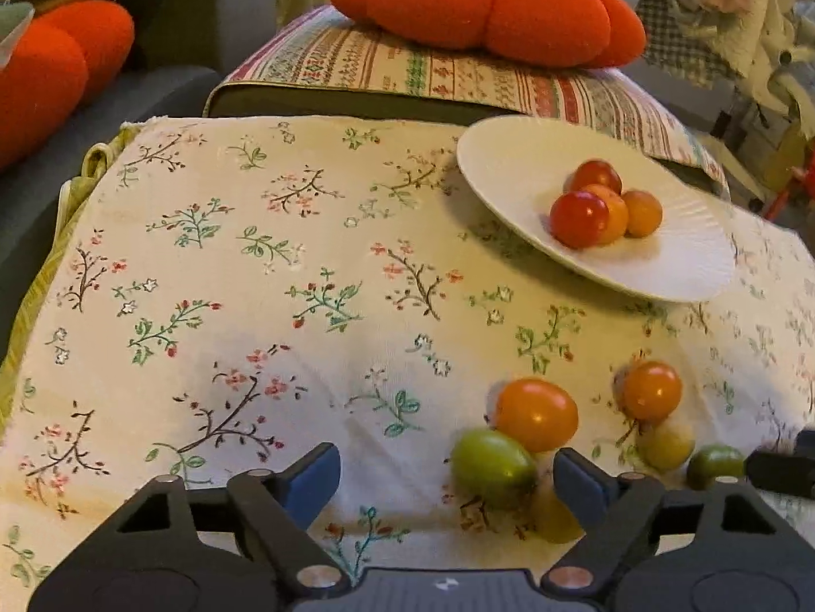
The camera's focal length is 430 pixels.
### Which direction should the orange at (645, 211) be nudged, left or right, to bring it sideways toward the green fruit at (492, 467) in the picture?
left

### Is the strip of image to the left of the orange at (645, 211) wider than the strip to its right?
yes

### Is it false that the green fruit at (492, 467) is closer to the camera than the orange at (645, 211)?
no

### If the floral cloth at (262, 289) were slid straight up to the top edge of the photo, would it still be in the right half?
no

